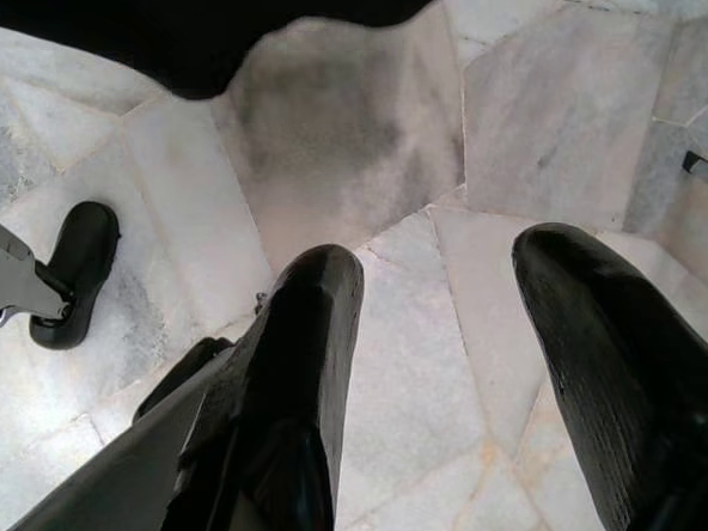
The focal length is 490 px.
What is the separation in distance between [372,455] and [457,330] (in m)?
0.21

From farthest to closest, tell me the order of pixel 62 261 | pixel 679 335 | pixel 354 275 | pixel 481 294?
1. pixel 481 294
2. pixel 62 261
3. pixel 354 275
4. pixel 679 335

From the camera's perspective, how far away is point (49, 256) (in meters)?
0.63

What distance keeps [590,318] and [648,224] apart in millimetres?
725

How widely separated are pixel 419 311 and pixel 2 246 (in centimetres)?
47.2

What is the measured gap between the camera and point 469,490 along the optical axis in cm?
68.6

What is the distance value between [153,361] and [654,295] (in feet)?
2.16

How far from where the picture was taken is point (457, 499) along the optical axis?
68.6 cm

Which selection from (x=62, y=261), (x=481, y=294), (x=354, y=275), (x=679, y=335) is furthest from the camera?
(x=481, y=294)

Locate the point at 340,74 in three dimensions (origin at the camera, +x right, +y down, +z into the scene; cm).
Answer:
(-1.8, -25.4, 64.3)

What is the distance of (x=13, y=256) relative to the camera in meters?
0.48

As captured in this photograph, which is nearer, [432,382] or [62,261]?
[62,261]

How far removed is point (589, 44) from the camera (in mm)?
668

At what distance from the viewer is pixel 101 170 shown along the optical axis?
62.5 centimetres

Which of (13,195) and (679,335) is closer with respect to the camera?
(679,335)

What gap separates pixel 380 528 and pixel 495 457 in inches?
7.41

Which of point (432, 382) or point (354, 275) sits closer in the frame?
point (354, 275)

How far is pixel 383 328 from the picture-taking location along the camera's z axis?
663 millimetres

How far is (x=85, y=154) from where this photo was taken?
2.046 ft

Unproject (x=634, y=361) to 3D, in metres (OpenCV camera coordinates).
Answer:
(0.036, 0.013, 0.062)

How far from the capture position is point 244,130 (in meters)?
0.64

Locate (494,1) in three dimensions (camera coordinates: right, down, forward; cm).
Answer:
(19.4, -36.2, 65.5)

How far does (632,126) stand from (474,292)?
329 millimetres
